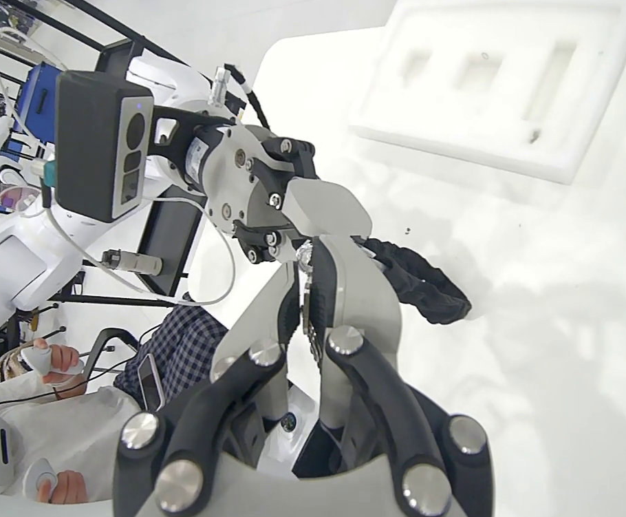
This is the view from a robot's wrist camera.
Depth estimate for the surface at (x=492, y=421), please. 36 cm
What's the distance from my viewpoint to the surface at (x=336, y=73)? 58 cm
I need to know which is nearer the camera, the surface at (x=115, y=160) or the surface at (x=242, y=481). The surface at (x=242, y=481)
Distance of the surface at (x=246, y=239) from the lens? 22 cm
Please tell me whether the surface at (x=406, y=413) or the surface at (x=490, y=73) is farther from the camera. The surface at (x=490, y=73)
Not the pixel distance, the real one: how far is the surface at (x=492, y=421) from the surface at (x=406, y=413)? 38 cm
